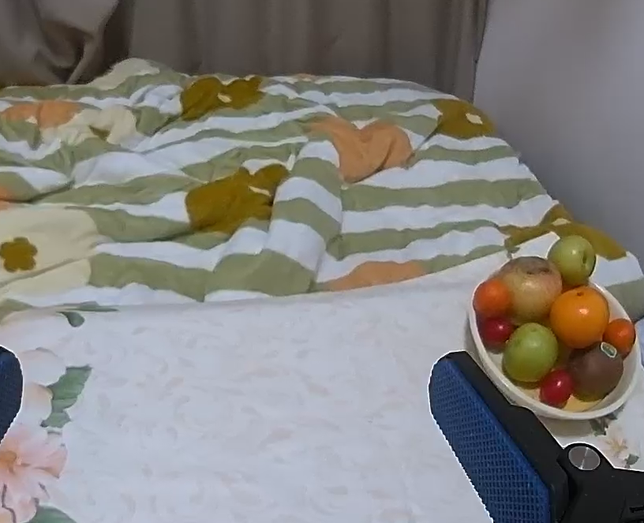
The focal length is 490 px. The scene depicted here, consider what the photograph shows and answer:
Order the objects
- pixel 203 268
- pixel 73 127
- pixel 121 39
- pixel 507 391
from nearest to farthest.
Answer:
1. pixel 507 391
2. pixel 203 268
3. pixel 73 127
4. pixel 121 39

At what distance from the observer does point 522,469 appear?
0.253ft

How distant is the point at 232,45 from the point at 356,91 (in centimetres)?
41.6

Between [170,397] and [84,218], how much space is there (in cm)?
49.9

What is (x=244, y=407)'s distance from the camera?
15.26 inches

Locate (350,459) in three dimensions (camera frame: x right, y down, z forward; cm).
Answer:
(2.7, 15.6, 36.3)

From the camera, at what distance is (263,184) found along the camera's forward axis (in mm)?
887

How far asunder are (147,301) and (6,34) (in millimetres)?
973

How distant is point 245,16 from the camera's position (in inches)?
51.59

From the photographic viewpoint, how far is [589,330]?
391 mm

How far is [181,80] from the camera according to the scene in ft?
3.960

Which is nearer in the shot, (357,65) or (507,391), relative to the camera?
(507,391)

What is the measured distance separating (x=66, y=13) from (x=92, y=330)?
3.421 feet

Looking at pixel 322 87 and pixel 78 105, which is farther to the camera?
pixel 322 87

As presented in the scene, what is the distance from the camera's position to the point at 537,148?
4.044 feet

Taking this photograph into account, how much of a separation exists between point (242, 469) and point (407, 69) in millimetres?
1509

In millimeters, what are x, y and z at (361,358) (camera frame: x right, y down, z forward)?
(38, 88, 439)

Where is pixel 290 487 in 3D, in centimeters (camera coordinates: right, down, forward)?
(-1.7, 17.1, 34.1)

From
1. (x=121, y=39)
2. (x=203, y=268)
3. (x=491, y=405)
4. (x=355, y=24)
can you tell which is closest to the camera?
(x=491, y=405)

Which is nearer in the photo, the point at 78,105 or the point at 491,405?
the point at 491,405

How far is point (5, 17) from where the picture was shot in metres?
0.995

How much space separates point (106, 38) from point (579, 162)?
1336mm

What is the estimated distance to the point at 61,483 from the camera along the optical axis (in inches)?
12.07
